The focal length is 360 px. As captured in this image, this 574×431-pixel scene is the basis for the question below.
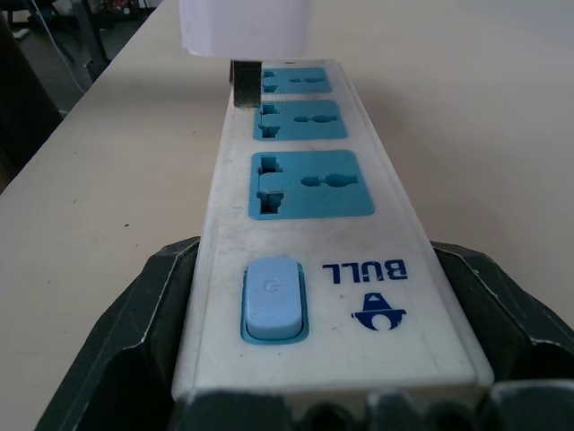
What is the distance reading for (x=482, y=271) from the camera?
0.230 feet

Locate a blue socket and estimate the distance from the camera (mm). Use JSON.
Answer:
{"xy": [296, 79], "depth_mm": 162}

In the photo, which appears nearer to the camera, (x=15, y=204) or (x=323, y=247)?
(x=323, y=247)

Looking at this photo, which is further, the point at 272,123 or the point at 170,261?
the point at 272,123

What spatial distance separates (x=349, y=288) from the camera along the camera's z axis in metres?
0.070

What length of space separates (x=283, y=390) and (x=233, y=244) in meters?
0.033

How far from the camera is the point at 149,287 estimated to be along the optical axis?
0.069 m

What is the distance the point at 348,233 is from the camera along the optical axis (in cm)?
8.1

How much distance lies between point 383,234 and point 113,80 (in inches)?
10.03

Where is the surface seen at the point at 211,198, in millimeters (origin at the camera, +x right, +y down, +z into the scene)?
(-19, -4, 95)

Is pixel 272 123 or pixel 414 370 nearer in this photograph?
pixel 414 370

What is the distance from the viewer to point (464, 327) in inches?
2.53

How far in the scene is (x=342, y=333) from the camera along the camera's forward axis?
2.51 inches

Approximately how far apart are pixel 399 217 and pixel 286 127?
0.185 ft

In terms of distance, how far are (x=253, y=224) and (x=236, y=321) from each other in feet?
0.085

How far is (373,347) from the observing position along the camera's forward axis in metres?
0.062

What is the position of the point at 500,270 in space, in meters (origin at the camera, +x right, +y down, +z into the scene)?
(0.044, 0.011, 0.070)

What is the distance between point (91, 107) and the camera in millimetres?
228
